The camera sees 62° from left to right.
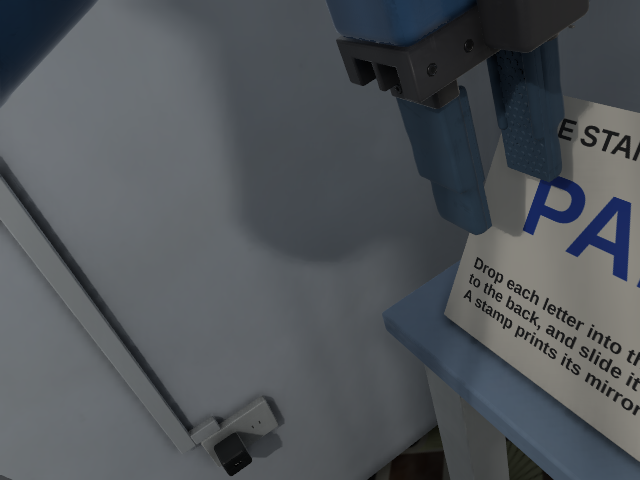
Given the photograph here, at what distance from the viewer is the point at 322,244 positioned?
775 mm

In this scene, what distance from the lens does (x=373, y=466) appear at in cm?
109.5

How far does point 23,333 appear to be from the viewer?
1.974 feet

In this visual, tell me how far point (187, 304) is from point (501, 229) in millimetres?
466

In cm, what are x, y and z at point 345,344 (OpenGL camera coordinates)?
(4.3, -17.7, -89.3)

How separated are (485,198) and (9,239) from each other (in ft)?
1.665

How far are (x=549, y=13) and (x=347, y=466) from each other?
1.017 m

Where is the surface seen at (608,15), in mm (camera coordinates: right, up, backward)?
(355, 276, -648)

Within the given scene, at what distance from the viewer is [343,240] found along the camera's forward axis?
2.602 feet

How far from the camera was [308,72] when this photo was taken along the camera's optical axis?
0.650 metres

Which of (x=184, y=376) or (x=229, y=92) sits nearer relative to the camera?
(x=229, y=92)

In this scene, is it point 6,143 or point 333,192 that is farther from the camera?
point 333,192

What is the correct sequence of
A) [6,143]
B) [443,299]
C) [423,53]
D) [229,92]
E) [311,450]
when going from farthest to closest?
[311,450] > [229,92] > [6,143] > [443,299] > [423,53]

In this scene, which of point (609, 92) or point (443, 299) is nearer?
point (443, 299)

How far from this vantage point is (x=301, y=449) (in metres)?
0.949

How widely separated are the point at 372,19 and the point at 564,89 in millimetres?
679

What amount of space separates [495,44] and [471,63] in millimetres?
11

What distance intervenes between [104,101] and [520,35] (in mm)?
475

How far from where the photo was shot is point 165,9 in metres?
0.539

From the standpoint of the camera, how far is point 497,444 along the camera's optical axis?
1.617ft

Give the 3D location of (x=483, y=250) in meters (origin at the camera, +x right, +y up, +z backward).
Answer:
(0.113, -0.007, -0.364)

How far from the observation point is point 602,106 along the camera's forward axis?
29.1 centimetres

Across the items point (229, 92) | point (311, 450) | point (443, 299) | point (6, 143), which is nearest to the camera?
point (443, 299)
